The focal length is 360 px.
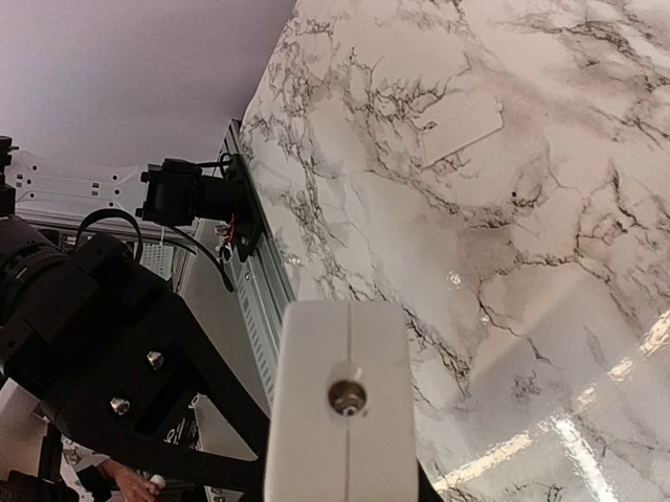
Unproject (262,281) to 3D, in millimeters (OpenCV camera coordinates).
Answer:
(-78, 40, 430)

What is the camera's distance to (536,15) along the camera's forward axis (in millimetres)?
157

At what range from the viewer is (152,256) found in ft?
3.305

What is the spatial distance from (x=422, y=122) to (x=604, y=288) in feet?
0.528

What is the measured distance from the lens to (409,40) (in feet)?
0.821

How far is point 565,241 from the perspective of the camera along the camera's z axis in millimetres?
145

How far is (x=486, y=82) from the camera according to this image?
0.623ft

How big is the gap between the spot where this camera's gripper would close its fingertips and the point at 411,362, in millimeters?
139

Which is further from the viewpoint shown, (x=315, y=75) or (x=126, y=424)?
(x=315, y=75)

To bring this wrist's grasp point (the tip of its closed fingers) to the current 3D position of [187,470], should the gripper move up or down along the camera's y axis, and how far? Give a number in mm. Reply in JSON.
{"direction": "down", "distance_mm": 20}

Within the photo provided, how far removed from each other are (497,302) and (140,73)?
620 mm

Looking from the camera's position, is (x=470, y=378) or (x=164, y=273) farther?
(x=164, y=273)

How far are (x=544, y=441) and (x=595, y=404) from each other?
0.033 m

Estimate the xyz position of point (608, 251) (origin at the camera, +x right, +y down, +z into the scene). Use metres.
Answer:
(0.125, 0.001, 0.127)

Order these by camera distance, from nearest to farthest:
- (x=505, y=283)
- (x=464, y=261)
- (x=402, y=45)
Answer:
(x=505, y=283)
(x=464, y=261)
(x=402, y=45)

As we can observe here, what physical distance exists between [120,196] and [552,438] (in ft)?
1.574

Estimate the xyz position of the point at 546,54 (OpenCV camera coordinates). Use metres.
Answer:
(0.122, -0.107, 0.154)

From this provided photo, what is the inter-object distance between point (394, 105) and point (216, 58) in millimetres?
427

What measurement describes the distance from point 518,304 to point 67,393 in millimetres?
197

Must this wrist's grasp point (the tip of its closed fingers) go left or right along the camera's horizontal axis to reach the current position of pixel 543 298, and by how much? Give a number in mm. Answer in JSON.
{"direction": "right", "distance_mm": 103}

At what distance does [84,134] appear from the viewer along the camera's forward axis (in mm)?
545

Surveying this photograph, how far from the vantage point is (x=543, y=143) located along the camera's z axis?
0.158 meters

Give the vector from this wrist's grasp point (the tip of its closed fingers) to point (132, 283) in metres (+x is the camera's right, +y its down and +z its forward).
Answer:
(-0.072, -0.038, 0.022)

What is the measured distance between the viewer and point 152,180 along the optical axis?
412 mm

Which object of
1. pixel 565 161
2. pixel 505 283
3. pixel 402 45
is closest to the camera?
pixel 565 161

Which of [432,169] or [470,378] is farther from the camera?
[432,169]

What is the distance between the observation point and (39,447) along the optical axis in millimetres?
95
